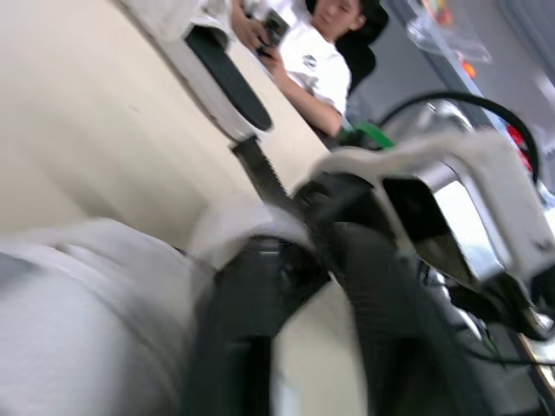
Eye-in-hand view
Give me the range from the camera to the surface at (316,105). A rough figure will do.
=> The depth of the surface at (316,105) is 110 centimeters.
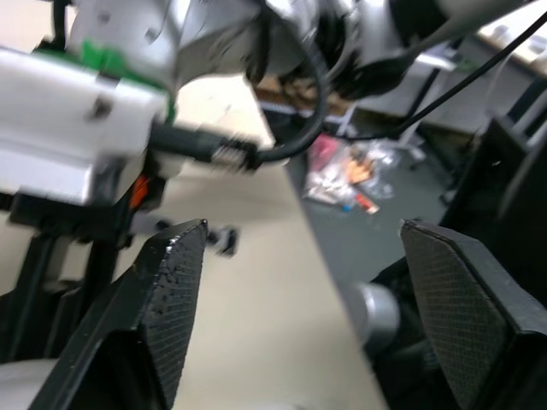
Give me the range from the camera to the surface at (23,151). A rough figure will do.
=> The depth of the surface at (23,151) is 8 centimeters.
